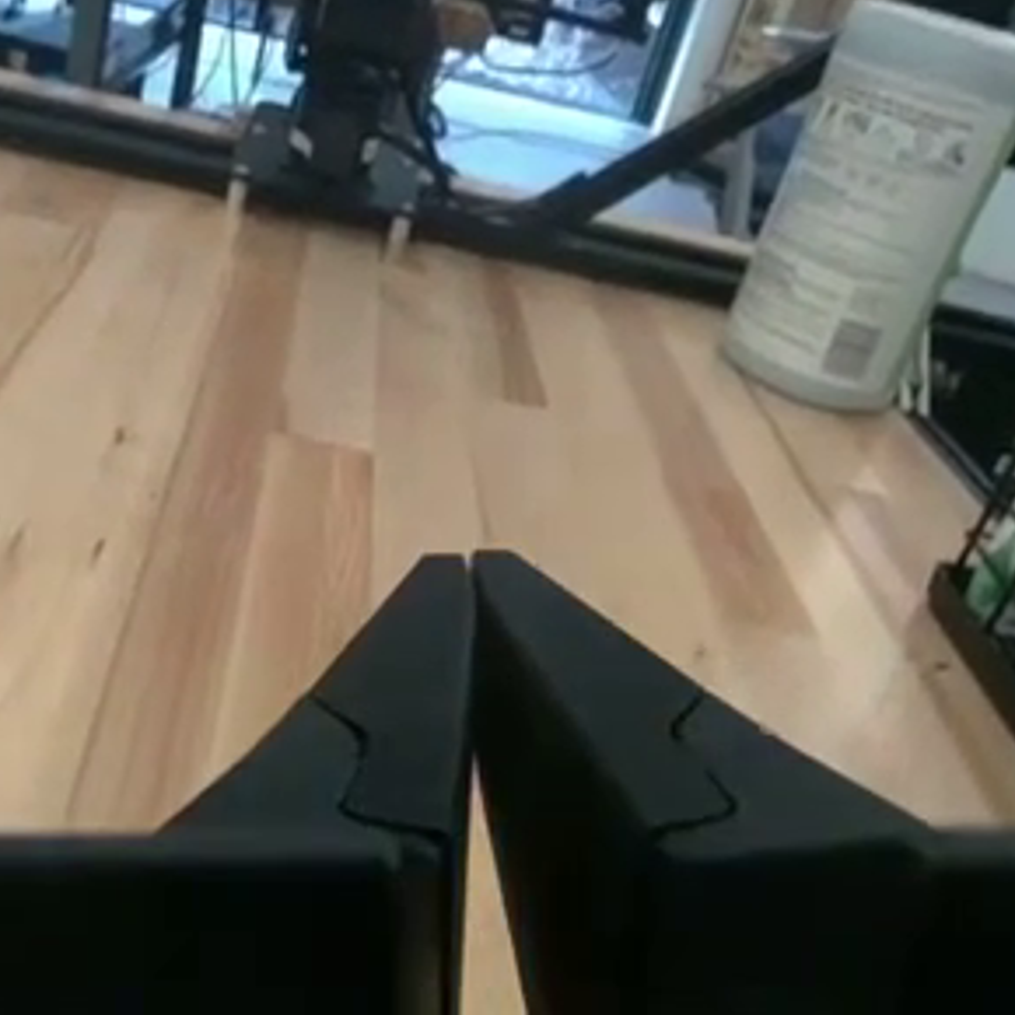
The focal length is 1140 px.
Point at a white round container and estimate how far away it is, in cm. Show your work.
Location: (932, 89)
Edge pixels: (797, 398), (958, 22)
Span in the image = √((958 - 797)² + (398 - 22)²) = 409 px
Actual span ≈ 21.1 cm
Depth = focal length × actual span / span in the image = 1140 × 21.1 / 409 = 58.8 cm
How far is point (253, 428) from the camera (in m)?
0.479
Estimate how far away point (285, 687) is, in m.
0.345
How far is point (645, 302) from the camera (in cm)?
74.2
